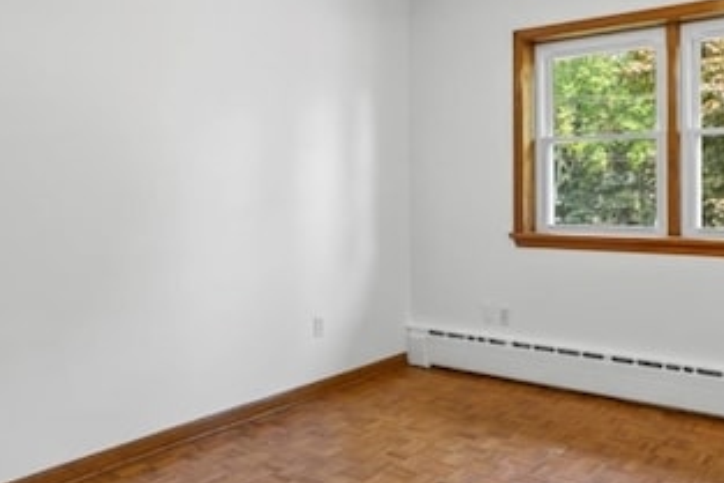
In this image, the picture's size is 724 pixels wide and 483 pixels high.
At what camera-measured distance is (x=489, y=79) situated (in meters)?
4.27

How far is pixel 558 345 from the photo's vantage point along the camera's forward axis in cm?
401

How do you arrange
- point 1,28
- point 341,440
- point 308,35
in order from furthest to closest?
point 308,35
point 341,440
point 1,28

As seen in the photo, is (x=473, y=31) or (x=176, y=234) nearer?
(x=176, y=234)

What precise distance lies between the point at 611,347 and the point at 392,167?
6.06 ft

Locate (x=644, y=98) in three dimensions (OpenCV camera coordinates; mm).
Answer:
(1663, -843, 3741)

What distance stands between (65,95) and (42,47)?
0.21 m

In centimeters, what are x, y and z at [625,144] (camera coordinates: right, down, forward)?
(158, -58, 384)

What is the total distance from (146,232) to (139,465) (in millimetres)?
1034

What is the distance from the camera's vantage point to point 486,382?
4.25 m

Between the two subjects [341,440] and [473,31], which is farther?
[473,31]

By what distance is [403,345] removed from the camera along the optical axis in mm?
4730

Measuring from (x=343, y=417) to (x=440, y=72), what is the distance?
233 centimetres

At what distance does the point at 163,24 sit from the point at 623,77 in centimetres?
256

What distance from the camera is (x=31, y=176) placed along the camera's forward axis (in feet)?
9.39

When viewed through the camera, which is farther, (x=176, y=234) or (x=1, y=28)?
(x=176, y=234)

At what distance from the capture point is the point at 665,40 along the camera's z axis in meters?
3.58

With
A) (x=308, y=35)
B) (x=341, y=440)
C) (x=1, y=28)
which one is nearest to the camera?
(x=1, y=28)

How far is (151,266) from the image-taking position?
3288mm

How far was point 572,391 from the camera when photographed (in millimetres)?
3952

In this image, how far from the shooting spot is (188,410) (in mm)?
3460

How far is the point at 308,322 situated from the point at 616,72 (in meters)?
2.36

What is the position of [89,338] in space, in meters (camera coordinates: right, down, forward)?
(-1.15, 0.40, 3.08)
